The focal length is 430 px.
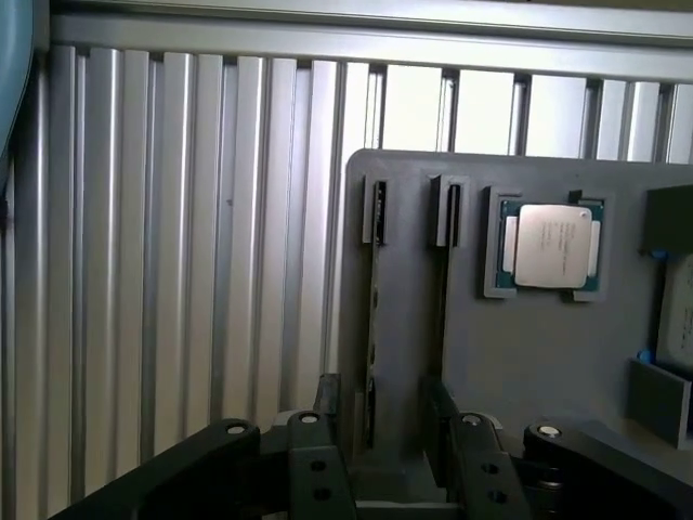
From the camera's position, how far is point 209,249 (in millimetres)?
233

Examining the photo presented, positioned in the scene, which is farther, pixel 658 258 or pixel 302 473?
pixel 658 258

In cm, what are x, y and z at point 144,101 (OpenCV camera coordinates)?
(-10.8, -8.8, 22.8)

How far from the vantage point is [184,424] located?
0.783ft

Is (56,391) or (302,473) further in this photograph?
(56,391)

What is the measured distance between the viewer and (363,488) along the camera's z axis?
0.236 meters

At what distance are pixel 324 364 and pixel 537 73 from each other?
0.647 feet

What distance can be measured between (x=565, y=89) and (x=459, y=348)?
152 mm

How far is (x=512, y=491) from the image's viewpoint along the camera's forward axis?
7.5 centimetres

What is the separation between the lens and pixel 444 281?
8.89 inches

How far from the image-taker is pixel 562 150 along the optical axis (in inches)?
9.08

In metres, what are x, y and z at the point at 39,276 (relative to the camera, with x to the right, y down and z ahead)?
(-0.170, 0.007, 0.234)

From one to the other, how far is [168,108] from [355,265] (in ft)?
0.432

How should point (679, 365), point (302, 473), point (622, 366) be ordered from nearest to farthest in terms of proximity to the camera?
1. point (302, 473)
2. point (679, 365)
3. point (622, 366)

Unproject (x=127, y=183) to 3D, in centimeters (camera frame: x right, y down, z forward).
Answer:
(-11.9, -4.4, 23.1)

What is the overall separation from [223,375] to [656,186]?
0.257 metres

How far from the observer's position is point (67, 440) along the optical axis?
0.784 feet

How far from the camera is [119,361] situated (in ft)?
0.776

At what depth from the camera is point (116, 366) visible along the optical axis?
23.7cm

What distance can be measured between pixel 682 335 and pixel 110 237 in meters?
0.302

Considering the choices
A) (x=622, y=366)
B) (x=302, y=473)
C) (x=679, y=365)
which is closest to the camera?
(x=302, y=473)

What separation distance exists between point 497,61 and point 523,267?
11.1 centimetres

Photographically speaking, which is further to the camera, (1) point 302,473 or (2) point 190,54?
(2) point 190,54
